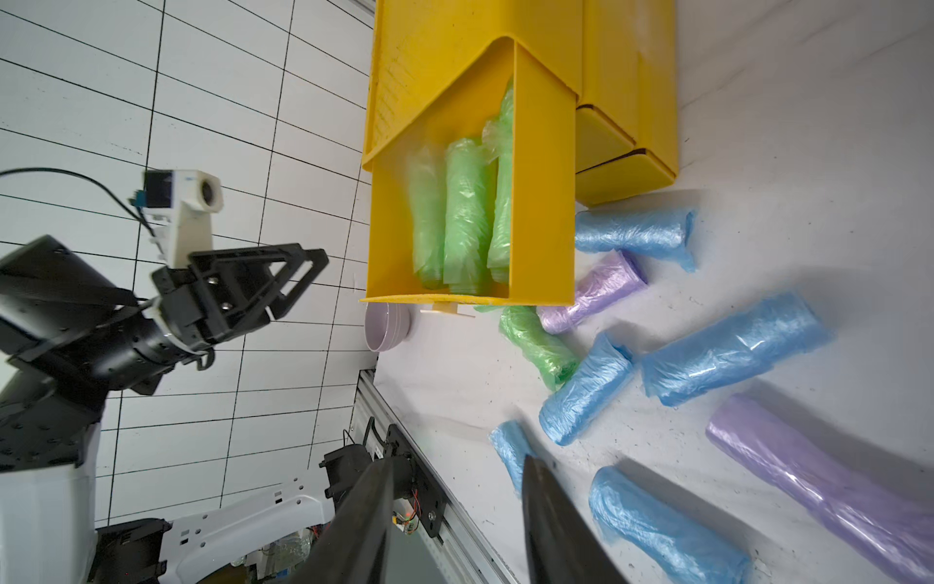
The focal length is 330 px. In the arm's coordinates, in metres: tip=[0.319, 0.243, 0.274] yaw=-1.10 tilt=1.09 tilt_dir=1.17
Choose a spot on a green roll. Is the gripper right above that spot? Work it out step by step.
Green roll: at (543, 347)
Spot straight below the gripper: (709, 430)
Offset right in the image ≈ -0.134 m
Offset up in the image ≈ 0.066 m
Image right, in the arm's axes = (cos(yaw), sin(yaw)) = (cos(-1.10), sin(-1.10)) = (0.454, -0.891)
Image up, in the arm's axes = (-sin(yaw), cos(yaw)) = (0.891, 0.454)
Move = offset right · image right + offset up · image up = -0.134 · (0.454, -0.891) + 0.066 · (0.891, 0.454) = (-0.002, 0.149) m
Goal = tip + move = (0.319, 0.243) + (-0.002, 0.149) = (0.317, 0.392) m
Distance to move = √((-0.002)² + 0.149²) = 0.149 m
Lined up (within 0.02 m)? 0.149 ≥ 0.02, so no
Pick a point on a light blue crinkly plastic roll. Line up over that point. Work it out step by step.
Light blue crinkly plastic roll: at (737, 349)
Spot straight below the gripper: (709, 430)
Offset right in the image ≈ 0.025 m
Offset up in the image ≈ 0.050 m
Image right, in the arm's axes = (cos(yaw), sin(yaw)) = (cos(-1.10), sin(-1.10)) = (0.454, -0.891)
Image up, in the arm's axes = (-sin(yaw), cos(yaw)) = (0.891, 0.454)
Move = offset right · image right + offset up · image up = 0.025 · (0.454, -0.891) + 0.050 · (0.891, 0.454) = (0.056, 0.000) m
Goal = tip + move = (0.319, 0.243) + (0.056, 0.000) = (0.375, 0.243) m
Distance to move = √(0.056² + 0.000²) = 0.056 m
Already lined up (within 0.02 m)? 0.056 ≥ 0.02, so no
